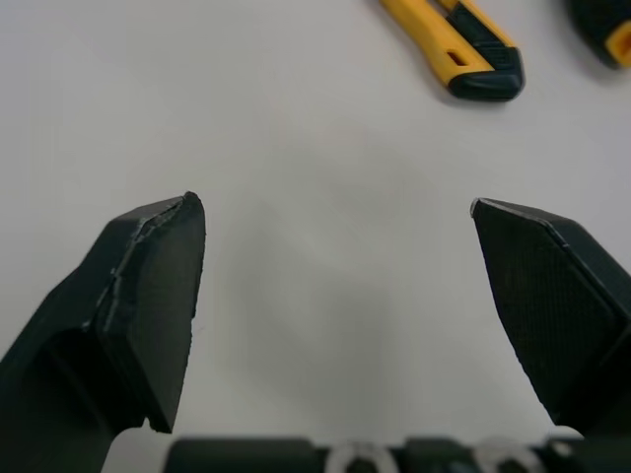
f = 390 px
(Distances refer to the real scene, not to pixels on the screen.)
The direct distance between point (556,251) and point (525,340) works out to 21 mm.
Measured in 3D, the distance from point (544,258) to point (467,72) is 141 mm.
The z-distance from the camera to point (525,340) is 76 mm.
